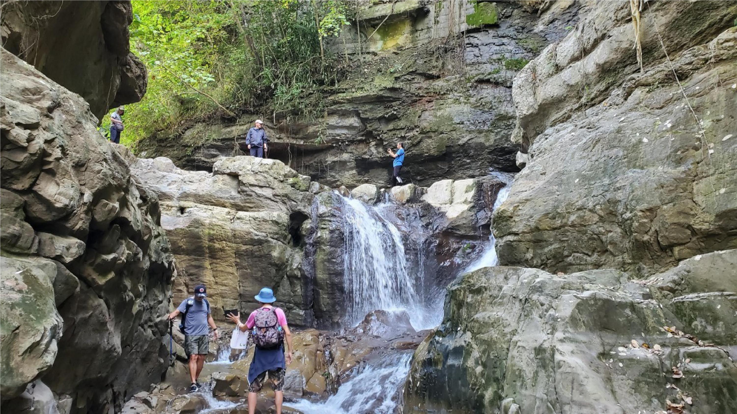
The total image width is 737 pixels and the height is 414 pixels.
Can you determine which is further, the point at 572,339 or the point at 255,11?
the point at 255,11

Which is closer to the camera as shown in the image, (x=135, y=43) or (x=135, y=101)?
(x=135, y=101)

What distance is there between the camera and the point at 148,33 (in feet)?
46.1

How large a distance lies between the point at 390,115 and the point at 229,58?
731 centimetres

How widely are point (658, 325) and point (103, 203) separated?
5559mm

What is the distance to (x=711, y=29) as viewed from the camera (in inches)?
204

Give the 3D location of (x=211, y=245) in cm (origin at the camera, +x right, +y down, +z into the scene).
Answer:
(-383, 95, 1045)

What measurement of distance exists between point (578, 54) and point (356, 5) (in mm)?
12475

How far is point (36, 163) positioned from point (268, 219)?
692 cm

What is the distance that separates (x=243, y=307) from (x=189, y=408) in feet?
15.6

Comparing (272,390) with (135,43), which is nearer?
(272,390)

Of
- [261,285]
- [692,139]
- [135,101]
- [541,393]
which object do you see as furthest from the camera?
[261,285]

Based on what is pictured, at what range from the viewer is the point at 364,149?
51.9 ft

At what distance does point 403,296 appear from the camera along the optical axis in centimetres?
1119

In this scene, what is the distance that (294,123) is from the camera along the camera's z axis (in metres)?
15.9

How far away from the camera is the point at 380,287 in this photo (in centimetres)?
1111

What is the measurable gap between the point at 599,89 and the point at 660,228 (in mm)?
2654

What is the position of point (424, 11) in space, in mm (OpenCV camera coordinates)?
(2224, -7706, 16891)

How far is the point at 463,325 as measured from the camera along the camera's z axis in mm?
5082

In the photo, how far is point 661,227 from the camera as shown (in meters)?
4.65

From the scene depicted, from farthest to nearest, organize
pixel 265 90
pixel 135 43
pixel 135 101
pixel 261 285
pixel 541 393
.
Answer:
pixel 265 90 > pixel 135 43 > pixel 261 285 > pixel 135 101 > pixel 541 393

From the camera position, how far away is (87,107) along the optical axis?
15.7 ft

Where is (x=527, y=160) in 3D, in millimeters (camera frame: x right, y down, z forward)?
(2943, -866, 7945)
